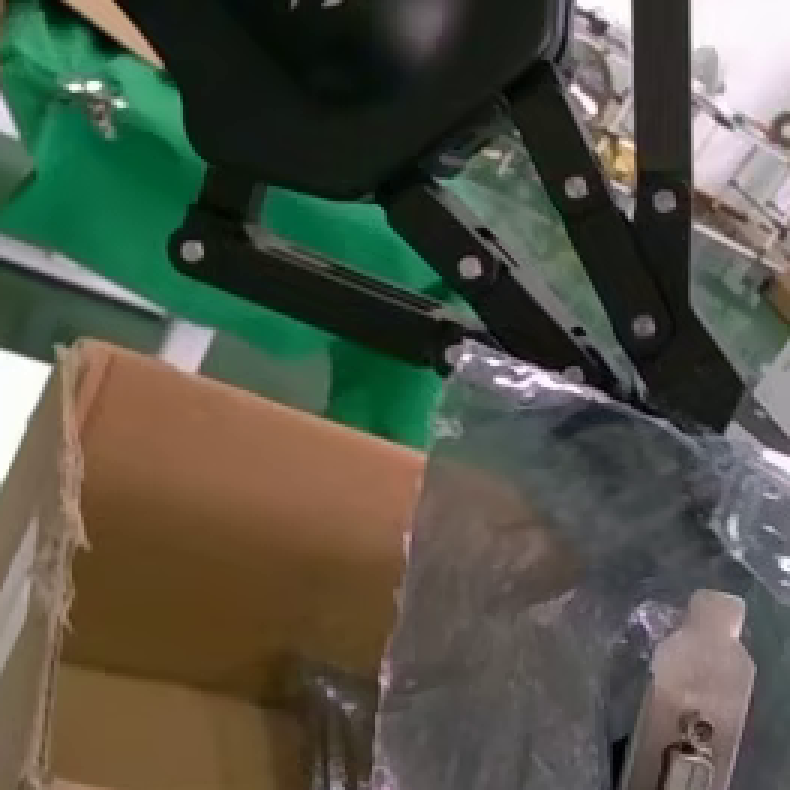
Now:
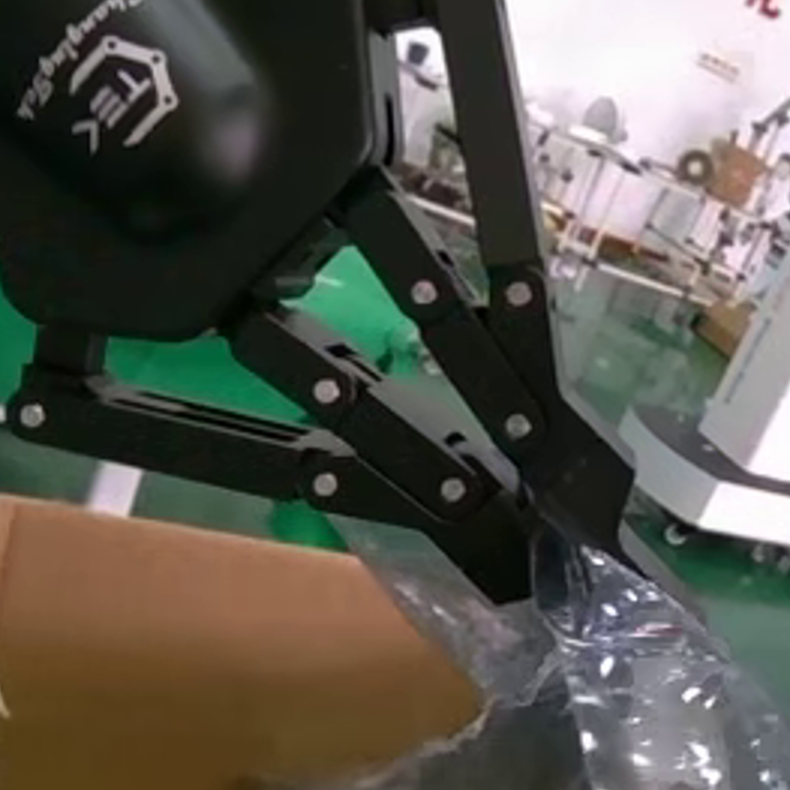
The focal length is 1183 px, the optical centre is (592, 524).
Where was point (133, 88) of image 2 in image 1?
out of view
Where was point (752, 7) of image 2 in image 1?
out of view
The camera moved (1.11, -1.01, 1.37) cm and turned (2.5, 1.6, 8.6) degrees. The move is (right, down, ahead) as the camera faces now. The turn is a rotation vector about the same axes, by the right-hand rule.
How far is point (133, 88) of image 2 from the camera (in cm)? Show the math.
Same point in image 1: out of view, so can't triangulate
Depth ≈ 18.0 cm
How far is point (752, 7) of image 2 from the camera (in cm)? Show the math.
Same point in image 1: out of view, so can't triangulate
Depth ≈ 580.9 cm
